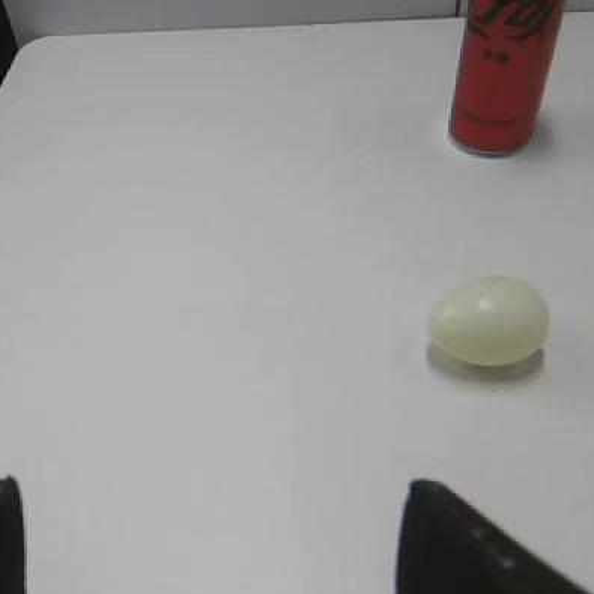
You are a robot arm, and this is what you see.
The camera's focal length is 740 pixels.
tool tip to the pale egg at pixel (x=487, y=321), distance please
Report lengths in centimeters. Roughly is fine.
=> 27 centimeters, roughly.
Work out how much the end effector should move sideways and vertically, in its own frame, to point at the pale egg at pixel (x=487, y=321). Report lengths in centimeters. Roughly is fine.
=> The gripper should go 14 centimeters to the right and 4 centimeters down.
